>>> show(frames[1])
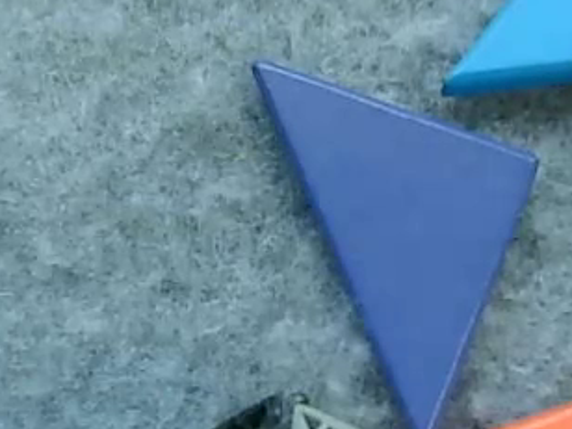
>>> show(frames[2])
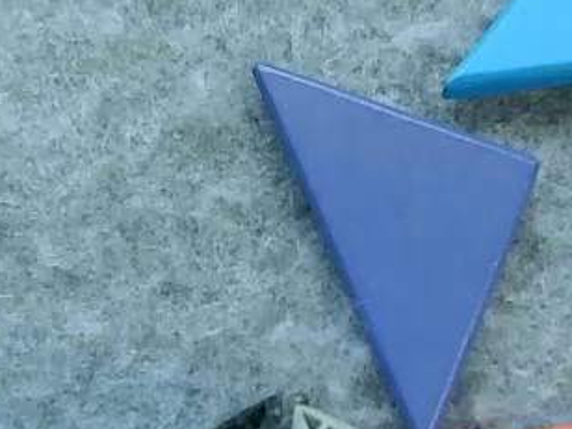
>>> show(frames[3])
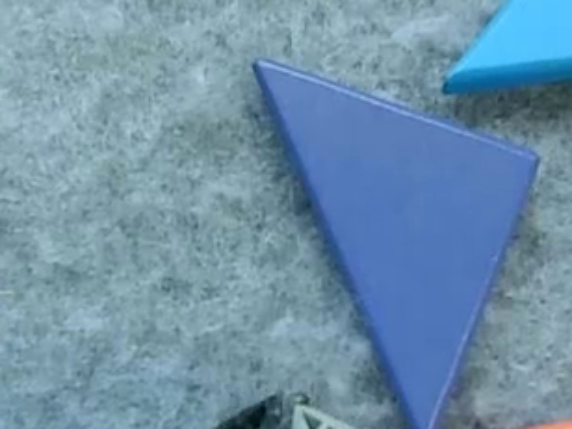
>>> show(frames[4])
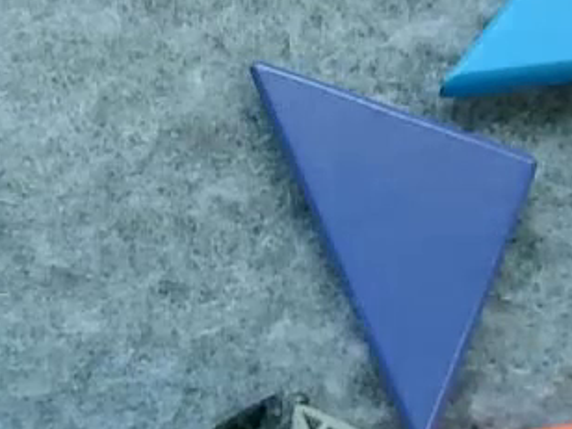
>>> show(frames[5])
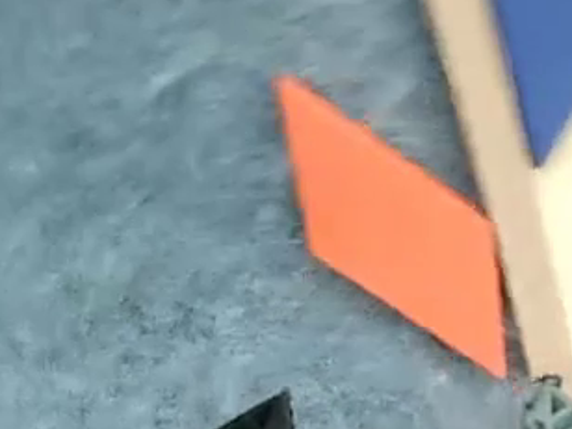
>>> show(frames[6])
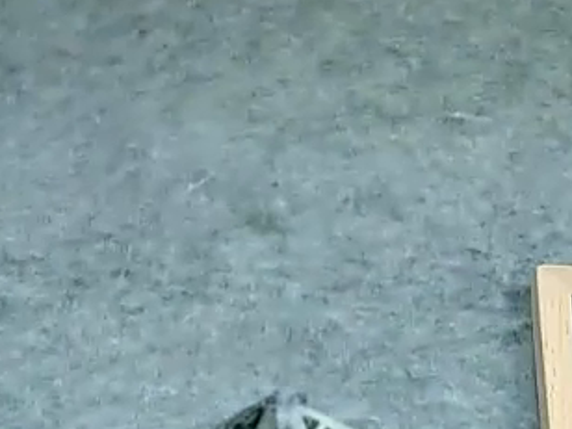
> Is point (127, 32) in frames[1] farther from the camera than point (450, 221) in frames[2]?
yes
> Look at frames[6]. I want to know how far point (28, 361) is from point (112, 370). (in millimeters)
23
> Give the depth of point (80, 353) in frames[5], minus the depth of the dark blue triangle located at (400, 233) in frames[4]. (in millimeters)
58
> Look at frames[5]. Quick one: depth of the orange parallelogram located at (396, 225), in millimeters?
161
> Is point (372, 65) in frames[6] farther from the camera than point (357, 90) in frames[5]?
yes
